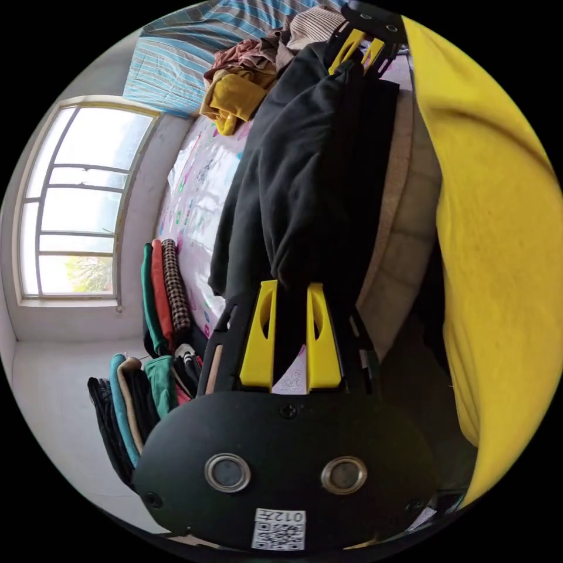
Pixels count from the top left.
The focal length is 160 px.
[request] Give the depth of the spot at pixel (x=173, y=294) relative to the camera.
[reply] 0.636 m
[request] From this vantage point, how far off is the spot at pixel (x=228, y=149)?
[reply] 0.511 m
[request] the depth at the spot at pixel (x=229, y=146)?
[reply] 0.508 m
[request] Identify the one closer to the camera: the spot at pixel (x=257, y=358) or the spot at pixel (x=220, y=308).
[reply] The spot at pixel (x=257, y=358)
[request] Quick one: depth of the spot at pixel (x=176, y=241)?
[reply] 0.849 m
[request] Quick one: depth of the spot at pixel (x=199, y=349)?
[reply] 0.539 m
